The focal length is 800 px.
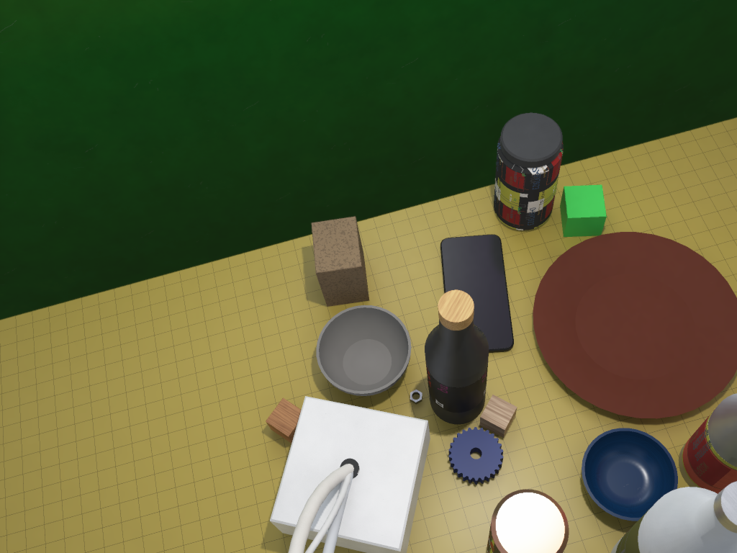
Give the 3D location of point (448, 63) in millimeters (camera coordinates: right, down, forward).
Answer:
(117, -313, 1184)

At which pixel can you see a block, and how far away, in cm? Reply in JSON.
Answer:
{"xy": [284, 420], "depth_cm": 85.1}

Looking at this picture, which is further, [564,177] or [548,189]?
[564,177]

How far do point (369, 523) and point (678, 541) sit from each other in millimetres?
287

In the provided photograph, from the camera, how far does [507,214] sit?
0.942m

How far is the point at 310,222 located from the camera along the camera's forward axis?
4.767ft

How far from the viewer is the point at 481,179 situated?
1.473m

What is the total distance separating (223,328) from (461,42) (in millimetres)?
542

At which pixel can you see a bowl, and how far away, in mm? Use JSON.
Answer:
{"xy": [363, 350], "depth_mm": 908}

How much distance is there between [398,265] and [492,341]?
0.149 metres

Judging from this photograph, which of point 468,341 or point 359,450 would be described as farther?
point 359,450

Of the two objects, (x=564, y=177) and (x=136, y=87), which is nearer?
(x=564, y=177)

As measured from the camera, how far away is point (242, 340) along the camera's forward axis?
934 mm

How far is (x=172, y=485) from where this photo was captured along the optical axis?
86.2 centimetres

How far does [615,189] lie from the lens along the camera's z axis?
977 mm

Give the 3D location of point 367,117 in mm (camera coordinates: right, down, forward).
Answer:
(-2, -245, 1243)

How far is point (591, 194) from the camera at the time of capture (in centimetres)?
92.7

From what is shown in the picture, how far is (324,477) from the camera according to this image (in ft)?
2.568

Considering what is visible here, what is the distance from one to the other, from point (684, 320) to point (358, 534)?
1.400ft
